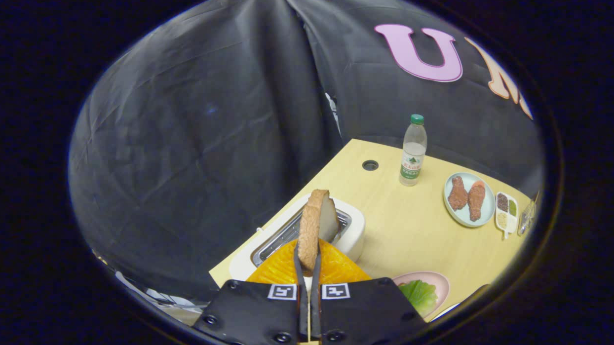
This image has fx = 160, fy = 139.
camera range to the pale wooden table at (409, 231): 30.1 centimeters
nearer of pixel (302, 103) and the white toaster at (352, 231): the white toaster at (352, 231)
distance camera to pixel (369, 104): 54.7 centimeters
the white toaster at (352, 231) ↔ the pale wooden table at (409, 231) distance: 22.8 centimeters
